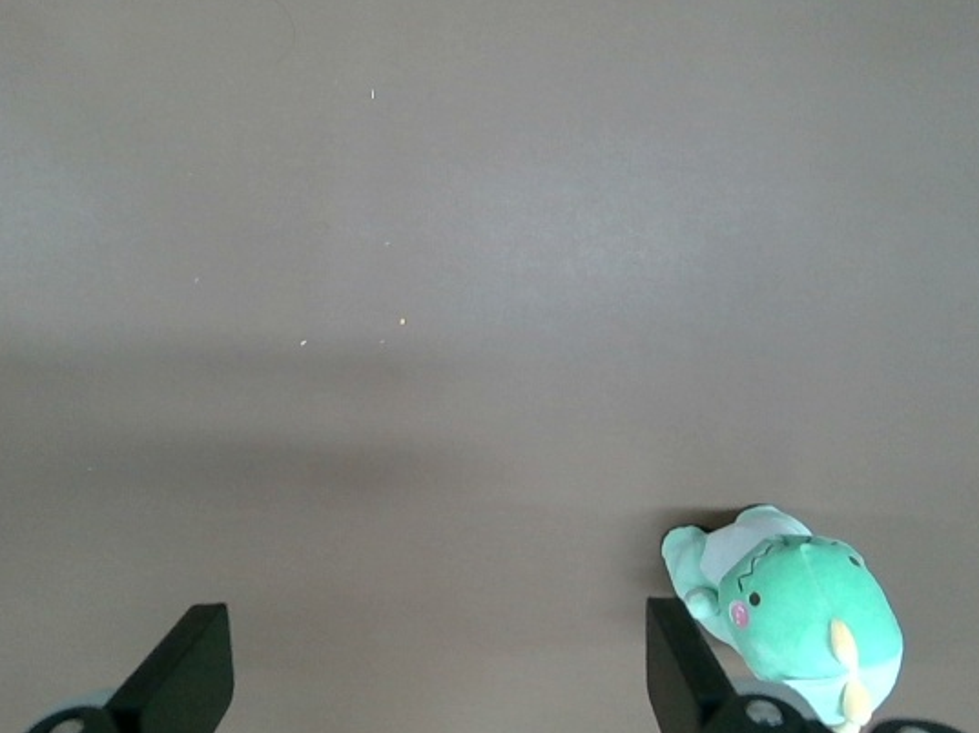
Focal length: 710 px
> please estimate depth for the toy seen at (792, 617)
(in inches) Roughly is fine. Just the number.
16
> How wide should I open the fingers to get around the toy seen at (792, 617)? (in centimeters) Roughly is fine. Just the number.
10
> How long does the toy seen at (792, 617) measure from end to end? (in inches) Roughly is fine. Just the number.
6
